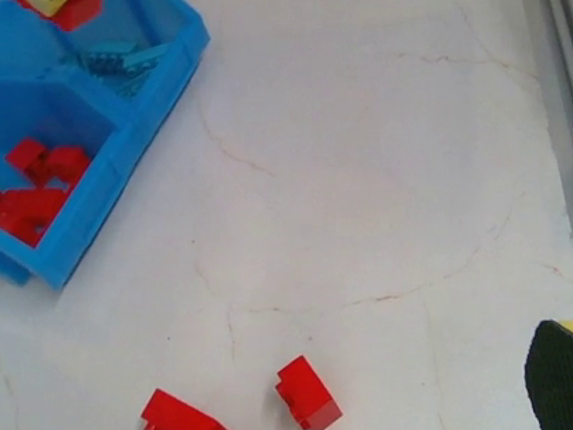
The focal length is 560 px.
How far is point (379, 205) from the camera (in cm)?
42.1
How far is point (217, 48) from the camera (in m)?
0.627
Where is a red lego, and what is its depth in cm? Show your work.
Pixel: (315, 410)
Edges: (285, 367), (325, 426)
Size in pixels = sqrt((325 - 285)^2 + (426 - 367)^2) = 71 px
Actual size ≈ 3.9 cm
Distance = focal length * actual size / size in pixels = 560 * 3.9 / 71 = 30.8 cm
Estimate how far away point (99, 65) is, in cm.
64.5
